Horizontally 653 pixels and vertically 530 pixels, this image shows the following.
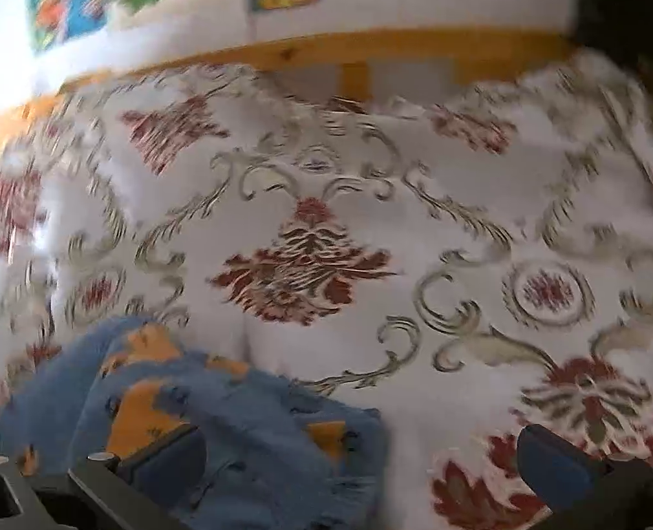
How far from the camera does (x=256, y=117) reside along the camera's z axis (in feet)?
2.01

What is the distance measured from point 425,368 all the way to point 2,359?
0.34 meters

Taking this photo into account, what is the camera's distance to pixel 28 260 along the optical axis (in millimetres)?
435

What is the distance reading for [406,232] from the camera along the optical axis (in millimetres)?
437

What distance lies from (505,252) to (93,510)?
0.36m

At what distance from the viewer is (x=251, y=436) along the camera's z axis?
19.6cm

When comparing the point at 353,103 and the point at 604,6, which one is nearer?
the point at 604,6

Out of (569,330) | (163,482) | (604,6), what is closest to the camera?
(163,482)

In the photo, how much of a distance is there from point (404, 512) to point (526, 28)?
727 millimetres

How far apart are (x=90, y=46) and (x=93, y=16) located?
68mm

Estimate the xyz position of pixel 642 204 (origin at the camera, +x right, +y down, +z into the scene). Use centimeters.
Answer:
(26.3, -5.7, 34.2)

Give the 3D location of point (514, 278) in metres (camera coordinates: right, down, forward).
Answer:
(0.135, 0.008, 0.331)

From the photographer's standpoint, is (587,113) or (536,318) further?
(587,113)

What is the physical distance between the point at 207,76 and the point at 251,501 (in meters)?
0.66

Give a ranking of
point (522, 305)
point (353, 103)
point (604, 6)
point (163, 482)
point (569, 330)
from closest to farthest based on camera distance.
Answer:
1. point (163, 482)
2. point (569, 330)
3. point (522, 305)
4. point (604, 6)
5. point (353, 103)

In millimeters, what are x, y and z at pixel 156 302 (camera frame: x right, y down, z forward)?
(-144, 30, 393)

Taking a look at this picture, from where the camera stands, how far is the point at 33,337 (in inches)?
14.18

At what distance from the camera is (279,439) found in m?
0.20

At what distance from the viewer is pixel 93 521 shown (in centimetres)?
7.1

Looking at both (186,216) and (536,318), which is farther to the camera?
(186,216)

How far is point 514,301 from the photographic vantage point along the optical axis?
31.0 cm

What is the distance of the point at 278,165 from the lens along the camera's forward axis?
1.679 ft
